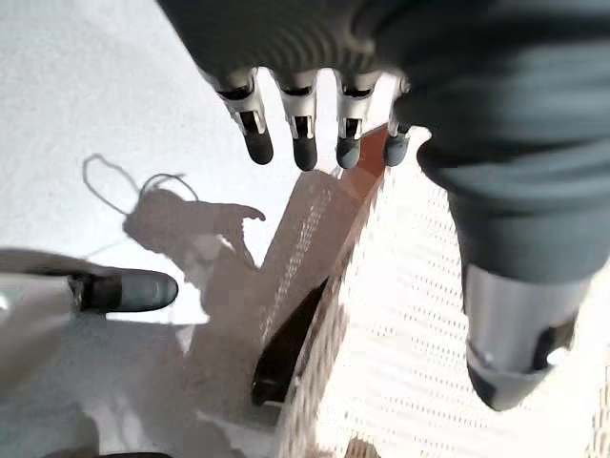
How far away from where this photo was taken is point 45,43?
440 millimetres

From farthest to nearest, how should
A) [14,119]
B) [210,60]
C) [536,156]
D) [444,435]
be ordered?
[14,119] → [444,435] → [210,60] → [536,156]

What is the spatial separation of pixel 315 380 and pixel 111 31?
607 millimetres

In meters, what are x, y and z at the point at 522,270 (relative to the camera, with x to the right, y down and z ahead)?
(0.046, 0.005, 0.066)

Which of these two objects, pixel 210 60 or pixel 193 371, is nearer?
pixel 210 60

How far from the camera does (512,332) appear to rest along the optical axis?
7.6 cm

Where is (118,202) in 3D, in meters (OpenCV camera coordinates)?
(-0.302, -0.069, 0.470)

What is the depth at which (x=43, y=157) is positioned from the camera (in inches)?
17.10

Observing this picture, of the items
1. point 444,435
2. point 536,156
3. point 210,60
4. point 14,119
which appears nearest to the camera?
point 536,156

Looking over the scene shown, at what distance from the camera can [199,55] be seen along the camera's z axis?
3.04 inches

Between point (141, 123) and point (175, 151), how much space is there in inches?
2.50

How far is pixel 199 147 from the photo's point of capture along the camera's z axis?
0.522 meters

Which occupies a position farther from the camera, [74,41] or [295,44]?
[74,41]

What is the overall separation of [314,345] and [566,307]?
0.149 metres

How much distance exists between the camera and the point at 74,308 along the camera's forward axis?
14.21 inches

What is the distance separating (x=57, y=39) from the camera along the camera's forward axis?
447 mm

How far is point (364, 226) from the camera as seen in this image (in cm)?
22.5

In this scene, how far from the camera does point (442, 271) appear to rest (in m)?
0.265

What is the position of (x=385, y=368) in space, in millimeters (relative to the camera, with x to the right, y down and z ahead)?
(64, 105, 257)

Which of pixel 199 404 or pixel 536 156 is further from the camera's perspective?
pixel 199 404

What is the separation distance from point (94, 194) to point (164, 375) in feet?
0.996

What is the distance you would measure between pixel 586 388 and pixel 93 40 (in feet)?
2.628

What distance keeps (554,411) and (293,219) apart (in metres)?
0.462
